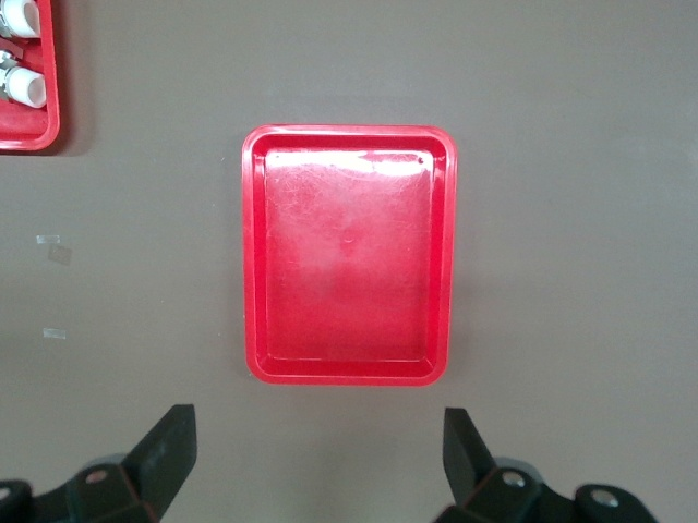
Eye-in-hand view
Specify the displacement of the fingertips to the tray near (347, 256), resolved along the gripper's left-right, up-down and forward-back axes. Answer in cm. 0.9 cm right; 2.2 cm up; 40.3 cm forward
